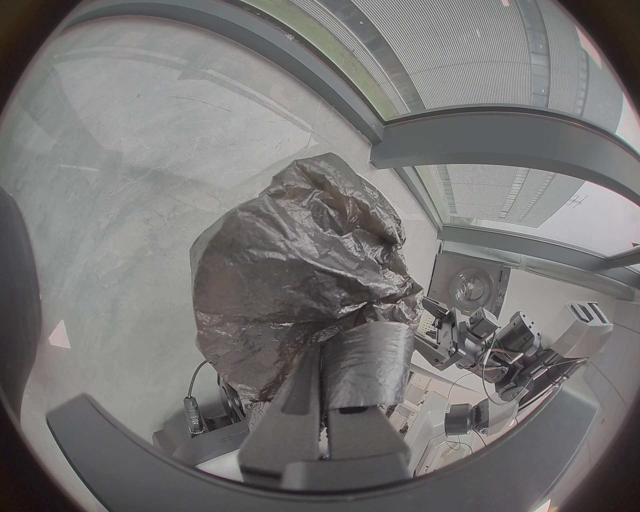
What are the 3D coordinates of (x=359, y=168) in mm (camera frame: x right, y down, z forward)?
(125, -276, 493)

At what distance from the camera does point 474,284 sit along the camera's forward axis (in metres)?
1.329

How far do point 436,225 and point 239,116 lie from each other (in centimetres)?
154.1

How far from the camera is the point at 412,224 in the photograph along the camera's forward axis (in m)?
0.904

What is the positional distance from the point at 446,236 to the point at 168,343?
1.950 m

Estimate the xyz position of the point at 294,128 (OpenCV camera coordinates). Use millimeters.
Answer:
(-55, -286, 325)

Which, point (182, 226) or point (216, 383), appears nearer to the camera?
point (182, 226)

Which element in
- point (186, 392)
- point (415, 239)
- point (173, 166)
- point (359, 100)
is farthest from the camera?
point (415, 239)

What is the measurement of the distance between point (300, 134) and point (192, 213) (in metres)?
0.285

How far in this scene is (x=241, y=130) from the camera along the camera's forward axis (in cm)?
26.1

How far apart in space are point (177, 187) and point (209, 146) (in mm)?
90

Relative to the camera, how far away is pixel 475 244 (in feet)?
4.094

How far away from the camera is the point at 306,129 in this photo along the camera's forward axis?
345 millimetres

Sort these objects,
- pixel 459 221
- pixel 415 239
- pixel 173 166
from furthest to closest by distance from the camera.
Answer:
1. pixel 459 221
2. pixel 415 239
3. pixel 173 166

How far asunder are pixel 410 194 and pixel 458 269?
4.017 ft

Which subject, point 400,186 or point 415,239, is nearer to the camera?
point 400,186

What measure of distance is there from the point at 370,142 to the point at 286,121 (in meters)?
0.317

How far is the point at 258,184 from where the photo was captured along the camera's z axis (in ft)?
1.023

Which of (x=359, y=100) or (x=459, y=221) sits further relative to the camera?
(x=459, y=221)

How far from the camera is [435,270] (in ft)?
5.327

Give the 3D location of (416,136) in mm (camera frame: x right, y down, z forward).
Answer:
(281, -347, 392)

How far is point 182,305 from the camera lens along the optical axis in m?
0.263

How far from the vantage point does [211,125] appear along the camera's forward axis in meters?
0.224
